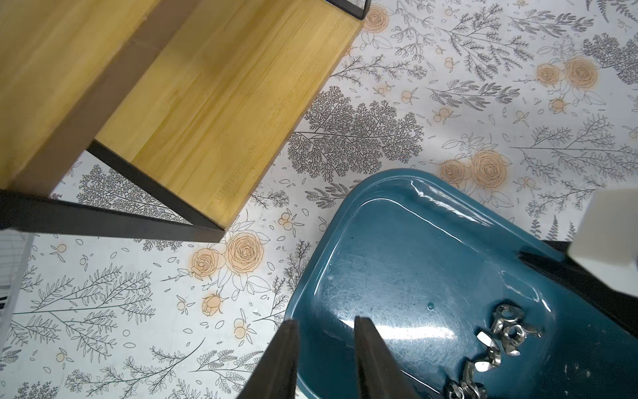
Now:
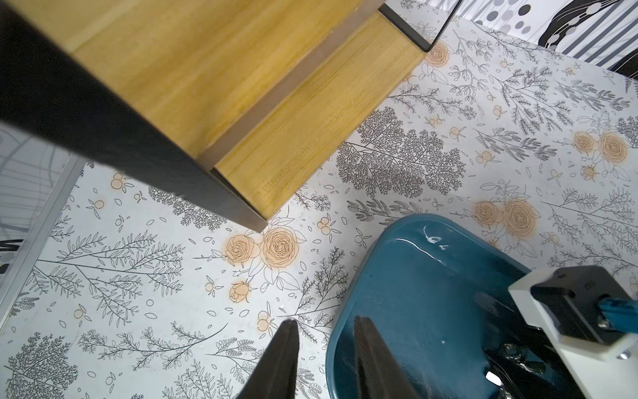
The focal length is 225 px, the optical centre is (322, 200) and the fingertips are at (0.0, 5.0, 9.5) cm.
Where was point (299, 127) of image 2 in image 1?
[243, 128]
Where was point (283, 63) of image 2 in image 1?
[92, 64]
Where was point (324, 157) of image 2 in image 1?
[273, 153]
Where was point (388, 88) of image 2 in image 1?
[328, 67]
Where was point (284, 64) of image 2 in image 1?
[95, 64]
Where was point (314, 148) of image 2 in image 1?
[260, 146]
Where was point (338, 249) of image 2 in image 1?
[303, 241]
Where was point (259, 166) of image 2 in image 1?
[208, 176]
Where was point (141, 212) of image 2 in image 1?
[103, 247]
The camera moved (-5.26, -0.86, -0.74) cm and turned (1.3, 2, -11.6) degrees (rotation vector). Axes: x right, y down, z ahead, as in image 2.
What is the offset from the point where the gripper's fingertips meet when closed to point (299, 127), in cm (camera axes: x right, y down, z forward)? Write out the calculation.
In image 1: (243, 128)
Lens distortion: small
With the camera's turn undone = (243, 128) rotated by (-1.3, -2, 11.6) degrees = (251, 118)
Shift in x = 251 − 299 = -48 px
Pixels from centre = 251 − 322 = -71 px
Depth = (focal length × move right − pixels from centre × move ahead) / shift = (225 × (-5.26) − (-71) × (-0.74)) / (-48) = (-1183.5 − 52.54) / (-48) = -1236.04 / (-48) = 25.8 cm
Right of the camera ≈ -2.6 cm
Down from the camera ≈ -7.9 cm
Offset = (right, down, depth) − fingertips = (-2.6, -7.9, 25.8) − (0.0, 5.0, 9.5) = (-2.6, -12.9, 16.3) cm
If I closed now, would that point be between the fingertips? no
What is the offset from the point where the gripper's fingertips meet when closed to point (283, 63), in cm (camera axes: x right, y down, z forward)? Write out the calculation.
In image 1: (92, 64)
Lens distortion: small
With the camera's turn undone = (92, 64) rotated by (-1.3, -2, 11.6) degrees = (112, 22)
Shift in x = 112 − 283 = -171 px
Pixels from centre = 112 − 322 = -210 px
Depth = (focal length × move right − pixels from centre × move ahead) / shift = (225 × (-5.26) − (-210) × (-0.74)) / (-171) = (-1183.5 − 155.4) / (-171) = -1338.9 / (-171) = 7.8 cm
Right of the camera ≈ -1.3 cm
Down from the camera ≈ -4.5 cm
Offset = (right, down, depth) − fingertips = (-1.3, -4.5, 7.8) − (0.0, 5.0, 9.5) = (-1.3, -9.5, -1.7) cm
If I closed now, would that point be between the fingertips? no
